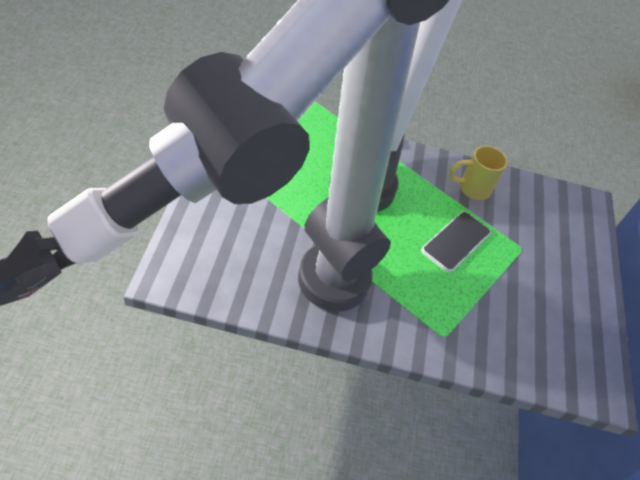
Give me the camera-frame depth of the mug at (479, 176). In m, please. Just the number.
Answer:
1.23
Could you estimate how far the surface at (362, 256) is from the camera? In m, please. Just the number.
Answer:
0.96
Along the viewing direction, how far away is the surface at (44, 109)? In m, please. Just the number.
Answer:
2.14
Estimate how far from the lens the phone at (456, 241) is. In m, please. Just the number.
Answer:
1.19
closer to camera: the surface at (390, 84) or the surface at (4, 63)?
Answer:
surface at (390, 84)
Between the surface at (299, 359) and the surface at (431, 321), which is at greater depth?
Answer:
surface at (299, 359)
